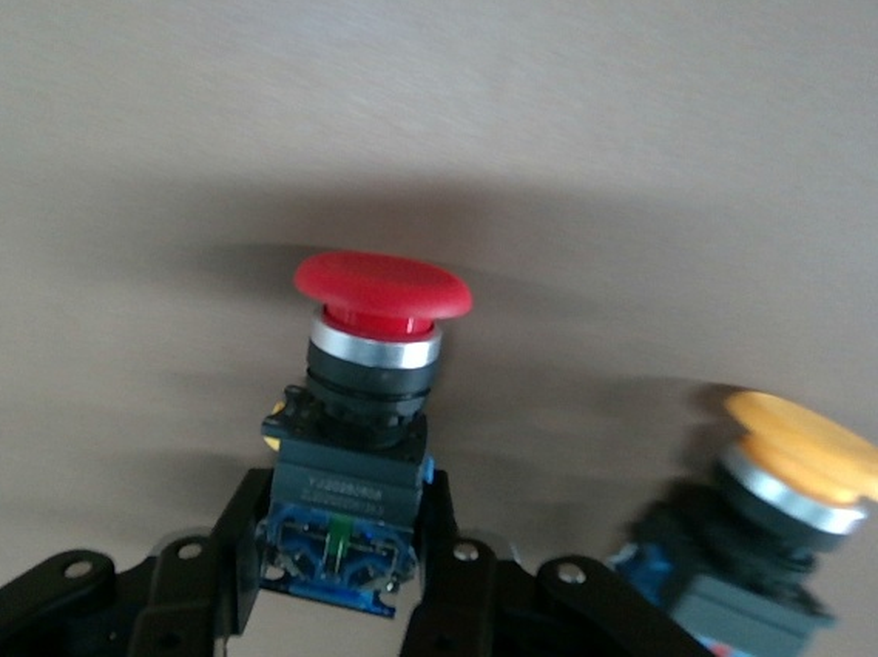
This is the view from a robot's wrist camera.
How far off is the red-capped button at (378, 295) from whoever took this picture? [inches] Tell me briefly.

Estimated at 5.0 inches.

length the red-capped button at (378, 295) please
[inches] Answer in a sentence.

I make the red-capped button at (378, 295) about 1.5 inches.

